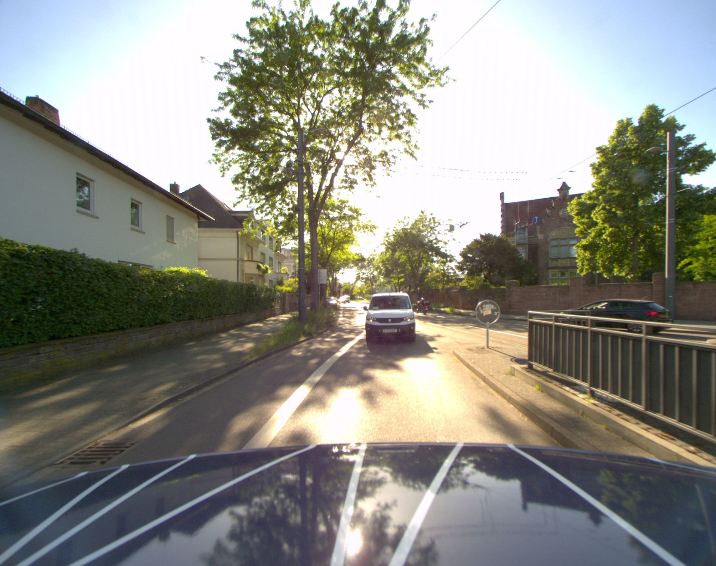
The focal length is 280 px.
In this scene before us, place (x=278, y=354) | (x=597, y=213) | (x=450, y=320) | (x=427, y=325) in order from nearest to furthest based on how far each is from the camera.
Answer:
(x=278, y=354)
(x=427, y=325)
(x=450, y=320)
(x=597, y=213)

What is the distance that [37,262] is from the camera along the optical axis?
16.1 feet

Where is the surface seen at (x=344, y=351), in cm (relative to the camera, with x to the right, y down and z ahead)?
(-43, 222, 910)

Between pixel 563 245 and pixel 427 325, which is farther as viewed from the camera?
pixel 563 245

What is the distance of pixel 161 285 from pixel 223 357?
2610mm

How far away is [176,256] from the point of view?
57.2 ft

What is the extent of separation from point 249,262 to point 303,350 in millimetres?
22026

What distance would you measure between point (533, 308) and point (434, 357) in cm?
1773

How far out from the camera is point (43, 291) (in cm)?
481

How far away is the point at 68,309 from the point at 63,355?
0.86 metres

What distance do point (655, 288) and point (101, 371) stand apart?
24995mm

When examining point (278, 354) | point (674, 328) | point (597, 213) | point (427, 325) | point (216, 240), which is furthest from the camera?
point (216, 240)

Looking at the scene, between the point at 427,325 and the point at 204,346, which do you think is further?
the point at 427,325

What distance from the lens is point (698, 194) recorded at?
18.5 meters

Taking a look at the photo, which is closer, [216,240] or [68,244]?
[68,244]

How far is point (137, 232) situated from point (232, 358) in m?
10.7

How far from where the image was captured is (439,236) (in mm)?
39802

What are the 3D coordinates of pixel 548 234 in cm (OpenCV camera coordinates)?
(2781, -703, 4147)

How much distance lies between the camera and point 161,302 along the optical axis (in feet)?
25.7

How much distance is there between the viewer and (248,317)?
1522 cm

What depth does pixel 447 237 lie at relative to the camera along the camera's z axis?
39177mm

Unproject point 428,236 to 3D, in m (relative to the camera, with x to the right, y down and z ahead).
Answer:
(8.64, -5.65, 35.08)

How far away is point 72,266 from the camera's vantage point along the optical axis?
18.0ft
